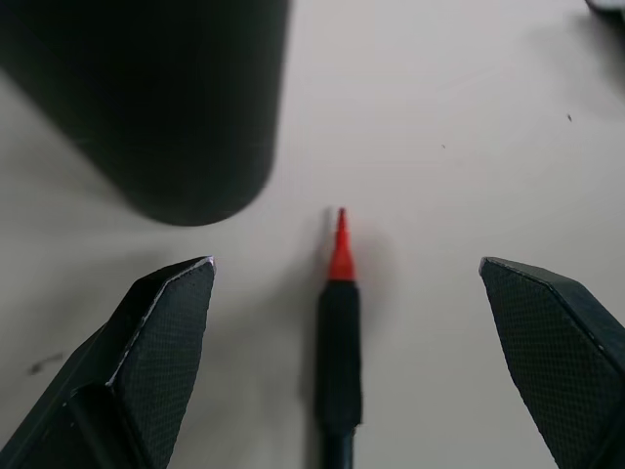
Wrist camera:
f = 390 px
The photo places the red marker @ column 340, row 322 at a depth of 122 mm.
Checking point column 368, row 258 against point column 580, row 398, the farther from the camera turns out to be point column 368, row 258.
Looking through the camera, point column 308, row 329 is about 126 mm away.
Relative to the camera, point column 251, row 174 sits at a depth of 121 mm.
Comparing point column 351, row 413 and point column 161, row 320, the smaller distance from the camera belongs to point column 161, row 320.
